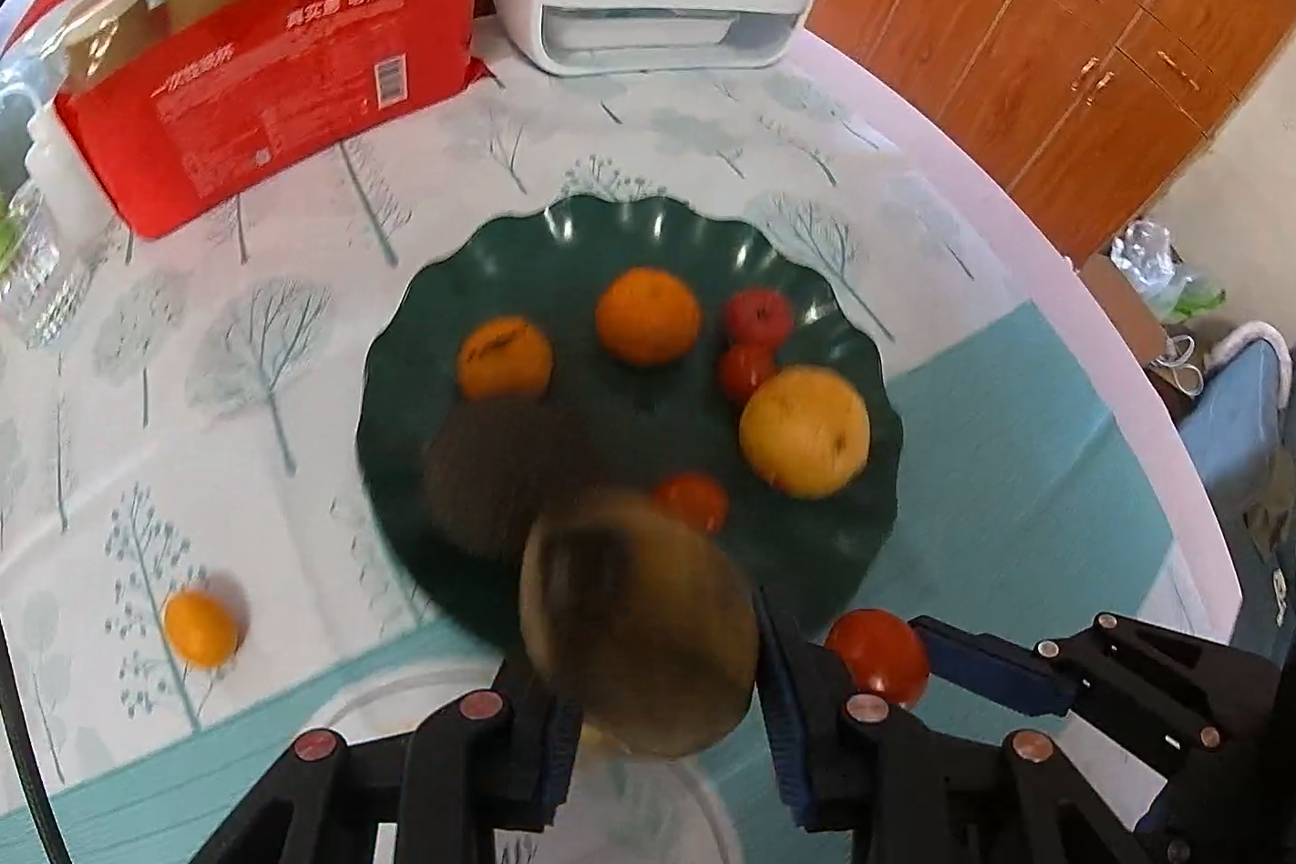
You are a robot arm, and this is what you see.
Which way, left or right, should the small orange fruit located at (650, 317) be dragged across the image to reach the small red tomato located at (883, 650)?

Right.

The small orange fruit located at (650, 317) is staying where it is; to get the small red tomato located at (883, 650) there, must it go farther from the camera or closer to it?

Farther.

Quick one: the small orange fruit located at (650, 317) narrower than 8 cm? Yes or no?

Yes.

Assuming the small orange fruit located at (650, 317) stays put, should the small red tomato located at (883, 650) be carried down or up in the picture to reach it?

Up.

